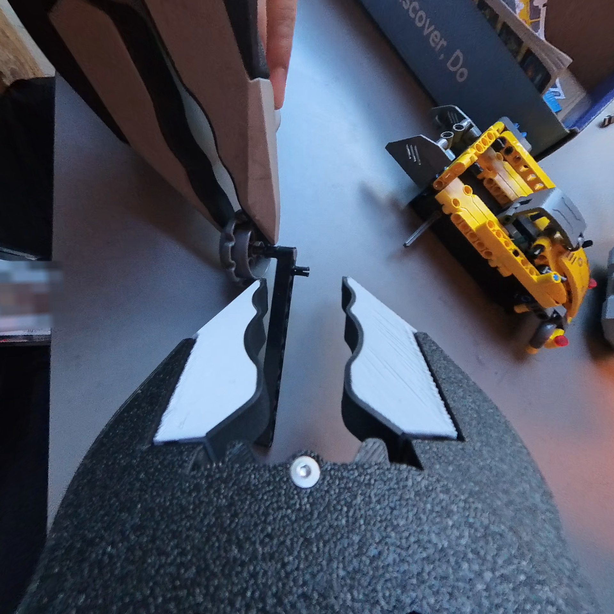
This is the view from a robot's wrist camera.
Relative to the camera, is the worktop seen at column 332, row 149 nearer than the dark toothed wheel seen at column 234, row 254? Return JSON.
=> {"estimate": false}
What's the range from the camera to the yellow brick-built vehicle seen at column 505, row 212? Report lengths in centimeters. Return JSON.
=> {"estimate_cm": 17.4}
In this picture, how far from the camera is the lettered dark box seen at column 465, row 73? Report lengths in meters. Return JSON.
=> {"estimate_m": 0.198}
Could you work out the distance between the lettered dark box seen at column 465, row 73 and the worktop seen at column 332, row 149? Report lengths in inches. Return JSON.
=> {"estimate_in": 4.8}
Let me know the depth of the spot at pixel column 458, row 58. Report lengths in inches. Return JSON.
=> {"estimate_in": 7.7}
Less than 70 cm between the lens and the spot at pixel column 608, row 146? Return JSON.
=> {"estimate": true}
